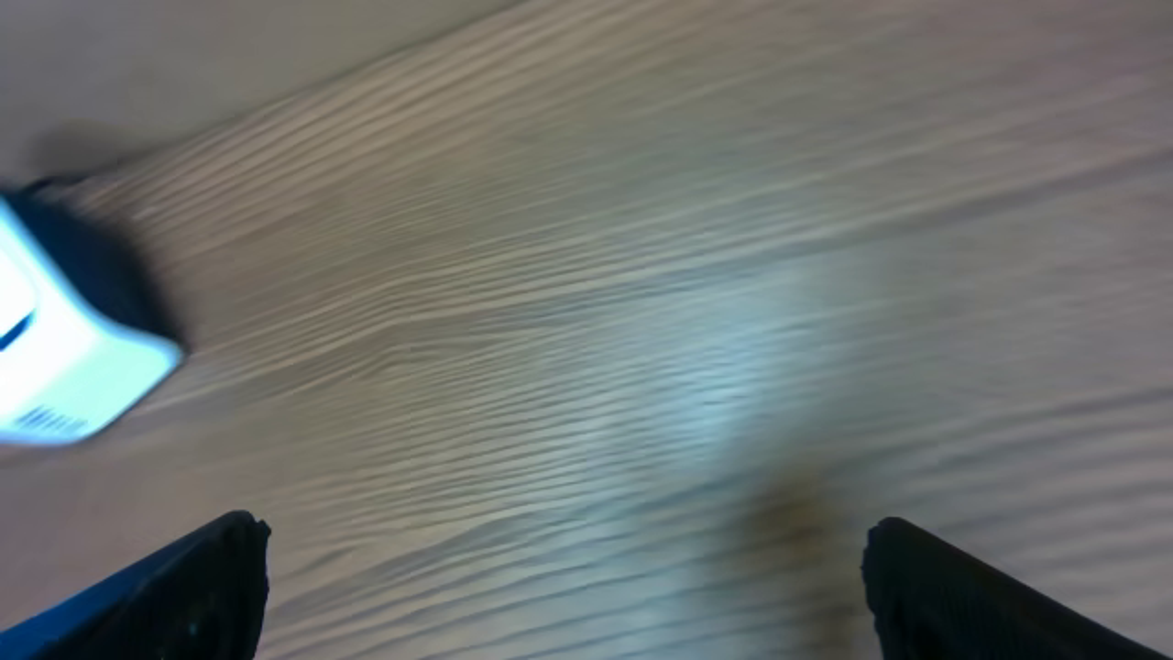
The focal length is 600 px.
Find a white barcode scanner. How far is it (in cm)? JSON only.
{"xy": [92, 349], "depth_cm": 28.9}
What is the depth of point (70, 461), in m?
0.34
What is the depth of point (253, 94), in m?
0.34
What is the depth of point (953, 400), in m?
0.23
